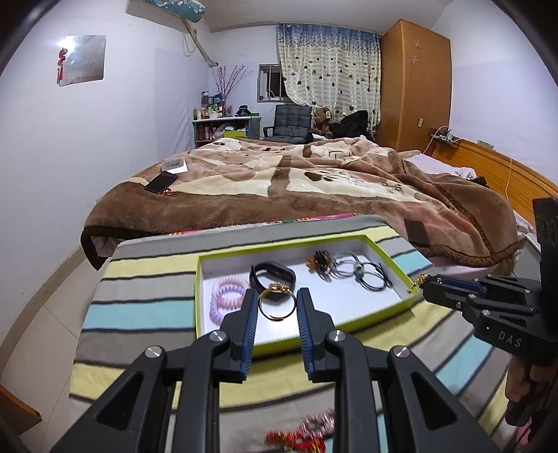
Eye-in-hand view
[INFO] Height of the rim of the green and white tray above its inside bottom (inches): 1.2 inches
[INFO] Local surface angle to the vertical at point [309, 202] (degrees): 80 degrees
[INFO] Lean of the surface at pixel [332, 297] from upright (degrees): 89 degrees
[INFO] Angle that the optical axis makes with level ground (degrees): 31 degrees
